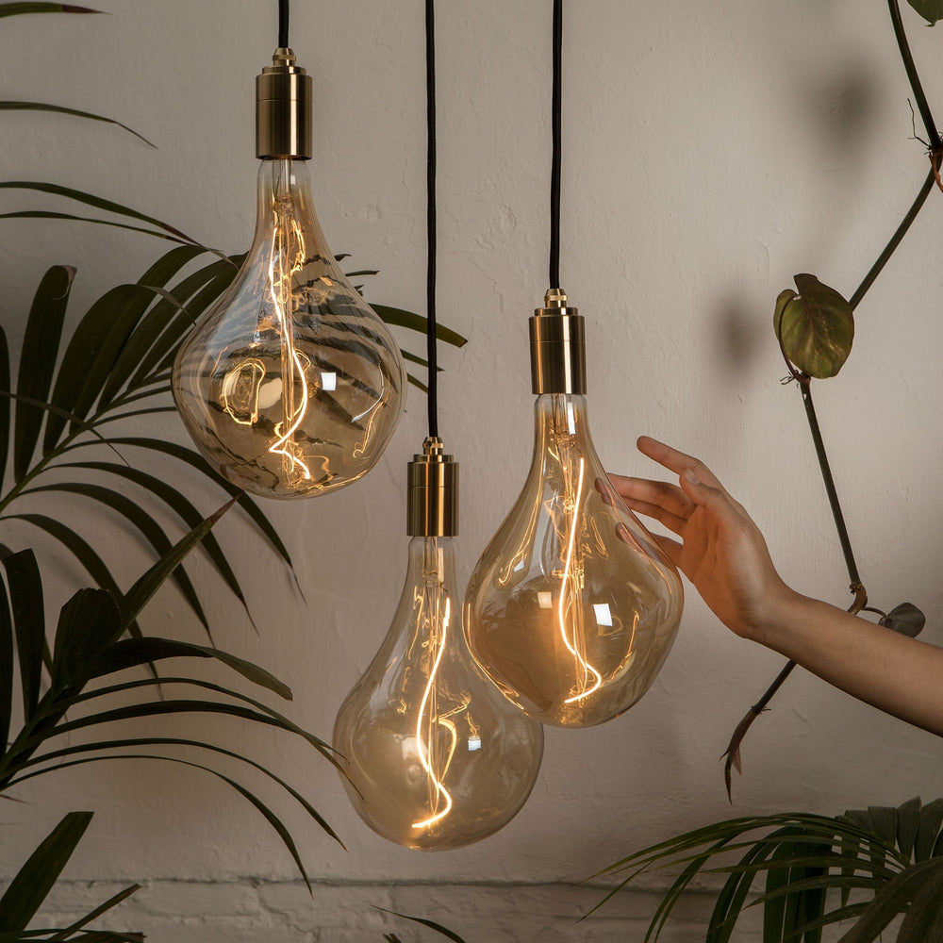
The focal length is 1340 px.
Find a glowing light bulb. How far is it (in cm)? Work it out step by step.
Position in the image: (289, 337)
Edges: (281, 50), (292, 495)
Size in the image = sqrt((292 - 281)^2 + (495 - 50)^2) = 445 px
Real size: about 29.4 cm
Depth = focal length * real size / size in the image = 1340 * 29.4 / 445 = 88.5 cm
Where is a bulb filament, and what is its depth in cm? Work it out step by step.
Position in the image: (286, 329)
Edges: (282, 201), (293, 472)
Size in the image = sqrt((293 - 282)^2 + (472 - 201)^2) = 271 px
Real size: about 17.8 cm
Depth = focal length * real size / size in the image = 1340 * 17.8 / 271 = 88.0 cm
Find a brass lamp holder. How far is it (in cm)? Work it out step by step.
Position in the image: (283, 109)
Edges: (283, 157), (284, 48)
Size in the image = sqrt((284 - 283)^2 + (157 - 48)^2) = 109 px
Real size: about 7.3 cm
Depth = focal length * real size / size in the image = 1340 * 7.3 / 109 = 89.7 cm
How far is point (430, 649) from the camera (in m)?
1.072
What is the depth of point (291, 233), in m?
0.904
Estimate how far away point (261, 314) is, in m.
0.873
